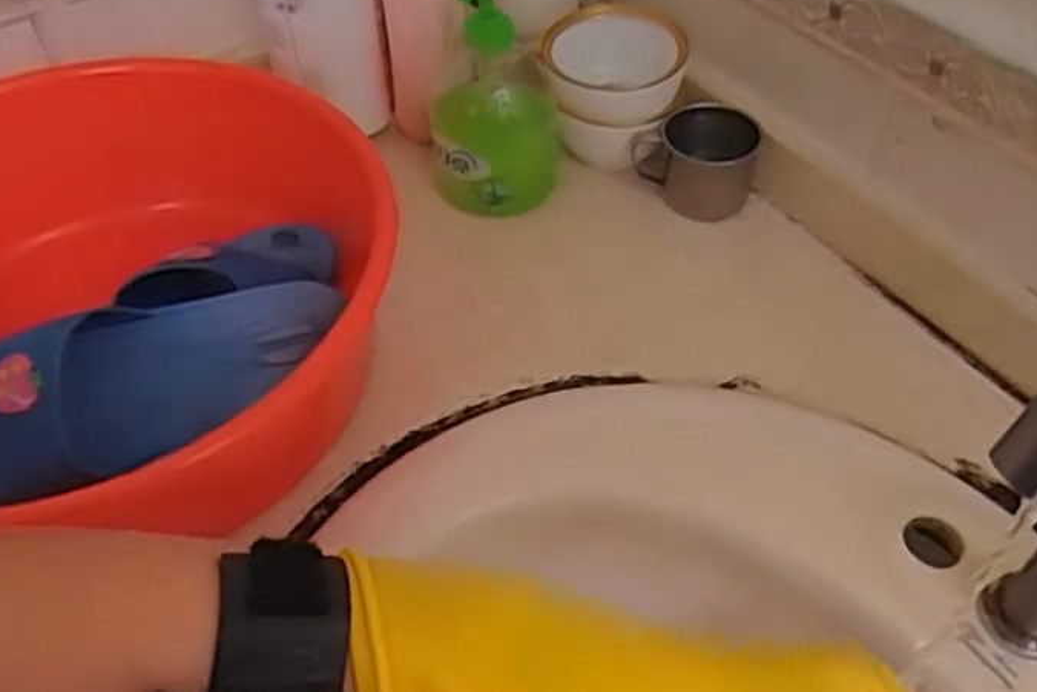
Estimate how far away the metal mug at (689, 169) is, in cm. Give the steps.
Edge pixels: (630, 154), (757, 154)
True span ≈ 8.8 cm
Span in the image = 757 - 630 = 127 px
Focal length ≈ 940 px
Distance from the camera = focal length * true span / span in the image = 940 * 8.8 / 127 = 65.1 cm
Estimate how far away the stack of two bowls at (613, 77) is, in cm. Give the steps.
Edge pixels: (613, 2), (613, 171)
True span ≈ 12.0 cm
Span in the image = 171 - 2 = 169 px
Distance from the camera = focal length * true span / span in the image = 940 * 12.0 / 169 = 66.7 cm
